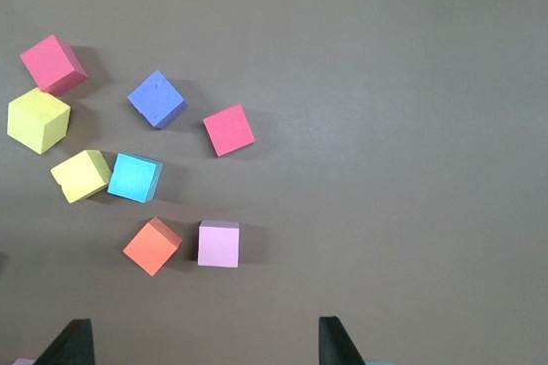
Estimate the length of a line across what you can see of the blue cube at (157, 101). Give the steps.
Actual span ≈ 5.9 cm
Endpoints: (143, 115), (173, 87)
Span in the image = sqrt((173 - 143)^2 + (115 - 87)^2) = 41 px
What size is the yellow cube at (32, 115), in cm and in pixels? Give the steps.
Actual span ≈ 9.1 cm
Endpoints: (10, 102), (64, 136)
Span in the image = sqrt((64 - 10)^2 + (136 - 102)^2) = 64 px
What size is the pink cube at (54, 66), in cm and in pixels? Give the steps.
Actual span ≈ 7.6 cm
Endpoints: (40, 43), (68, 89)
Span in the image = sqrt((68 - 40)^2 + (89 - 43)^2) = 54 px
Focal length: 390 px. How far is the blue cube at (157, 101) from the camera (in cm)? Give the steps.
Depth = focal length * actual span / span in the image = 390 * 5.9 / 41 = 56.1 cm
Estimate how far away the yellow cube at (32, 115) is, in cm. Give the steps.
Depth = focal length * actual span / span in the image = 390 * 9.1 / 64 = 55.5 cm
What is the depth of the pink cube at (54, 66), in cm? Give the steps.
Depth = focal length * actual span / span in the image = 390 * 7.6 / 54 = 54.9 cm
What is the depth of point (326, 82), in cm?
61.1
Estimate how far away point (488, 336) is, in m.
0.638
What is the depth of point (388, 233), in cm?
62.7
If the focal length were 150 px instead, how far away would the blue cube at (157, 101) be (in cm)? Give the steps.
Depth = focal length * actual span / span in the image = 150 * 5.9 / 41 = 21.6 cm
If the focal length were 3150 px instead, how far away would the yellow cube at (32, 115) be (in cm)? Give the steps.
Depth = focal length * actual span / span in the image = 3150 * 9.1 / 64 = 447.9 cm
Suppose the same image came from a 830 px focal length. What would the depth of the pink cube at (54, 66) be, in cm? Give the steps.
Depth = focal length * actual span / span in the image = 830 * 7.6 / 54 = 116.8 cm
